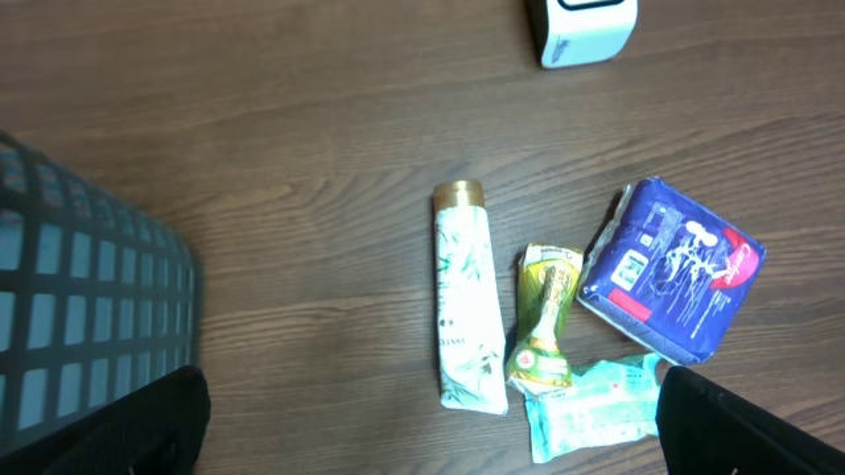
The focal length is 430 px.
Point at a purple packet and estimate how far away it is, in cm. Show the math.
Location: (674, 264)
Edge pixels: (630, 337), (706, 209)
Size in pixels = √((706 − 630)² + (337 − 209)²) = 149 px
Real size ≈ 13.4 cm
Distance from the camera = focal length × real size ÷ size in pixels = 430 × 13.4 ÷ 149 = 38.7 cm
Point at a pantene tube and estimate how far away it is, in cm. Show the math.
Location: (470, 334)
Edge pixels: (462, 181), (474, 410)
Size in pixels = √((474 − 462)² + (410 − 181)²) = 229 px
Real size ≈ 20.5 cm
Distance from the camera = focal length × real size ÷ size in pixels = 430 × 20.5 ÷ 229 = 38.5 cm
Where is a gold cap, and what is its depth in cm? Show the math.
Location: (456, 193)
Edge pixels: (434, 197), (484, 192)
Size in pixels = √((484 − 434)² + (197 − 192)²) = 50 px
Real size ≈ 4.7 cm
Distance from the camera = focal length × real size ÷ size in pixels = 430 × 4.7 ÷ 50 = 40.4 cm
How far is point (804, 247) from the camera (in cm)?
43.8
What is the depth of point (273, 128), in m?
0.455
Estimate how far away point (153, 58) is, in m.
0.469
